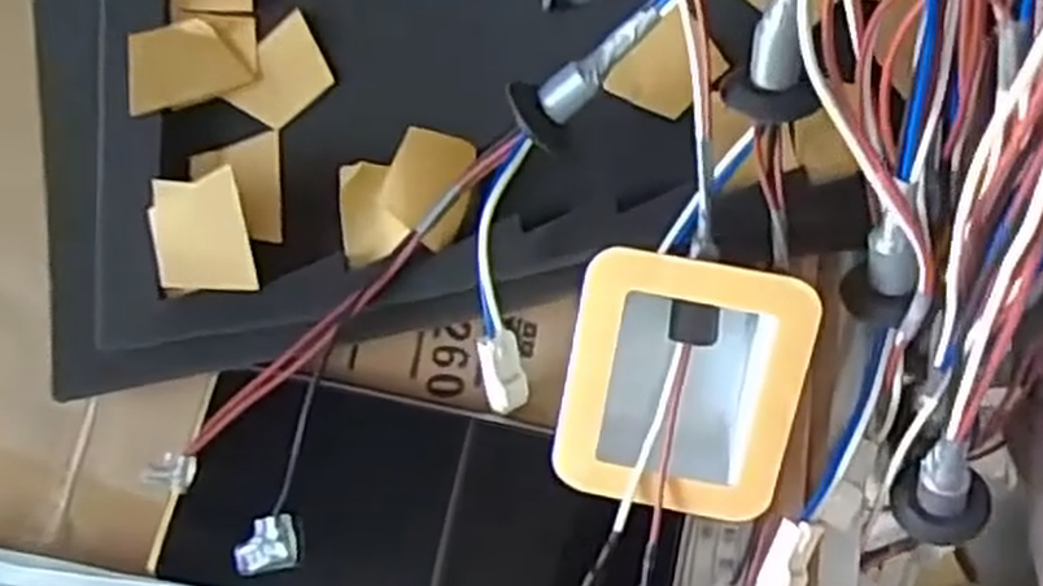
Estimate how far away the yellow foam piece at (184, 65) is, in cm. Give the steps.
Opposite edges: (128, 74), (256, 47)
Physical span ≈ 4.7 cm
Apparent span = √((256 - 128)² + (74 - 47)²) = 131 px
Focal length ≈ 980 px
Distance = focal length · physical span / apparent span = 980 · 4.7 / 131 = 35.2 cm
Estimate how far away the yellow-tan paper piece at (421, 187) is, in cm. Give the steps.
Opposite edges: (471, 142), (423, 245)
Physical span ≈ 3.7 cm
Apparent span = √((471 - 423)² + (245 - 142)²) = 114 px
Distance = focal length · physical span / apparent span = 980 · 3.7 / 114 = 31.8 cm
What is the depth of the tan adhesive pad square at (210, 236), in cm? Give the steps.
Opposite edges: (221, 165), (248, 291)
Physical span ≈ 4.3 cm
Apparent span = √((248 - 221)² + (291 - 165)²) = 129 px
Distance = focal length · physical span / apparent span = 980 · 4.3 / 129 = 32.7 cm
